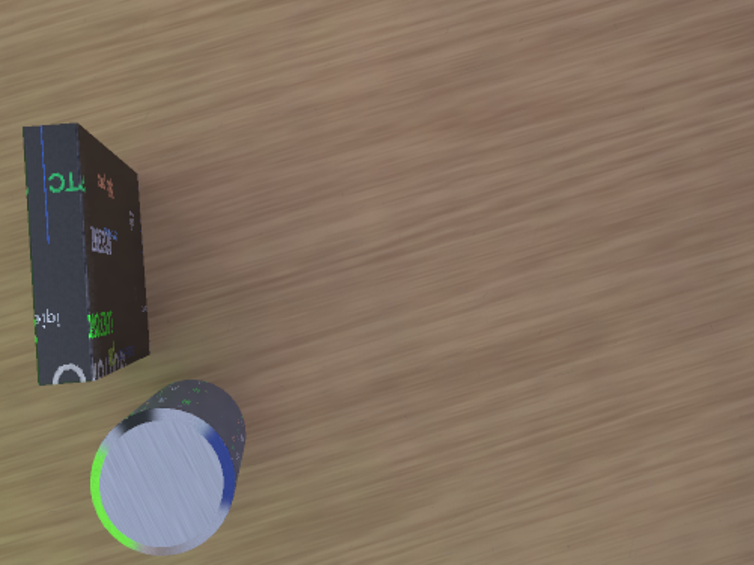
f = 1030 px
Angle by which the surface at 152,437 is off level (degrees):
0 deg
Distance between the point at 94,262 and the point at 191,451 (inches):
3 inches
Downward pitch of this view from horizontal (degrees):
84 deg
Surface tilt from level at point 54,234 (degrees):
0 deg
